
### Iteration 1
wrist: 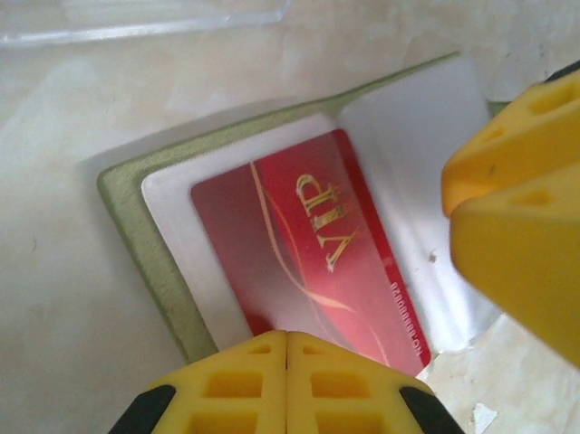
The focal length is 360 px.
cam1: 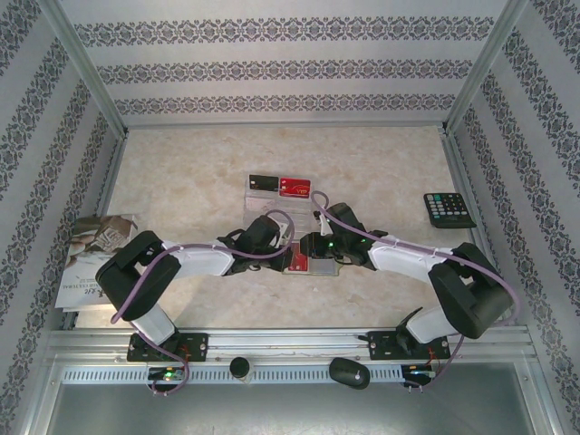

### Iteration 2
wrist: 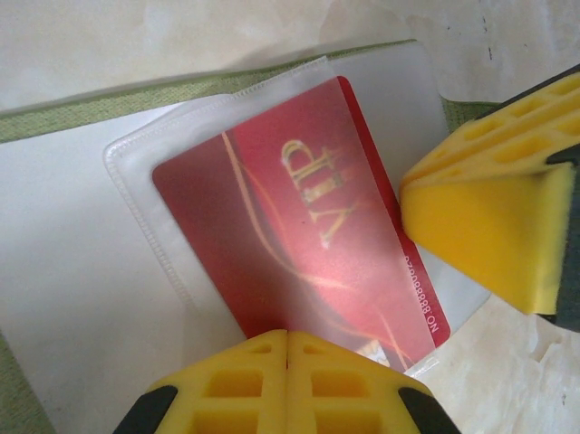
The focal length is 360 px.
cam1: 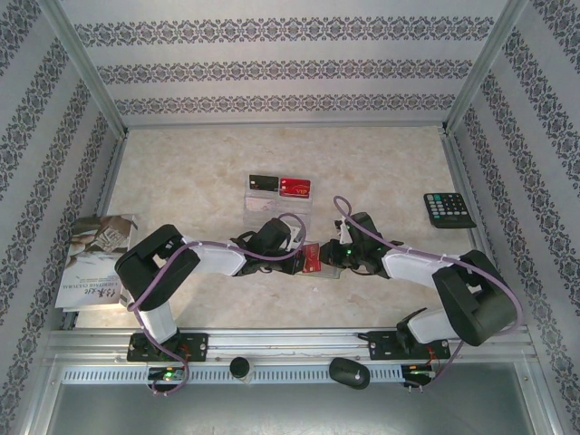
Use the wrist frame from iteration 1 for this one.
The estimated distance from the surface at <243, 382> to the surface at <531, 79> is two hundred eight millimetres.
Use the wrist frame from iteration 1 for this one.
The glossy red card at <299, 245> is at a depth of ninety-nine millimetres.
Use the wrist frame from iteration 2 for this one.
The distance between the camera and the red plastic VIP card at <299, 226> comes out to ninety-four millimetres.
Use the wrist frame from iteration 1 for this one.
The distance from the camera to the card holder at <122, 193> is eighty-eight millimetres.
